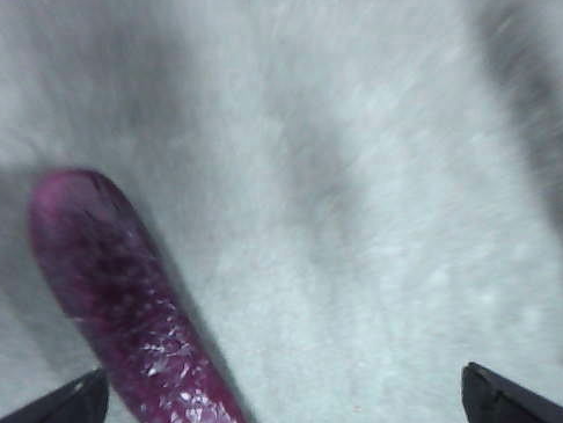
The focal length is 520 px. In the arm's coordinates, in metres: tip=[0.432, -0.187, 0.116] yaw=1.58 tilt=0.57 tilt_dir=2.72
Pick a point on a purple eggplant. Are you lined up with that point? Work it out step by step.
Purple eggplant: pixel (99, 257)
Where the gripper would land: (227, 372)
Error right in the image ≈ -0.052 m
Error up in the image ≈ 0.041 m
Image right, in the arm's axes = (cos(yaw), sin(yaw)) = (cos(1.58), sin(1.58)) = (-0.009, 1.000)
Image up, in the arm's axes = (-sin(yaw), cos(yaw)) = (-1.000, -0.009)
Move = error right × image right + error up × image up = -0.052 × (-0.009, 1.000) + 0.041 × (-1.000, -0.009) = (-0.041, -0.052) m
Target = tip + move = (0.432, -0.187) + (-0.041, -0.052) = (0.391, -0.239) m
Distance to move = √((-0.041)² + (-0.052)²) = 0.066 m
Lined up (within 0.02 m)? 0.066 ≥ 0.02, so no
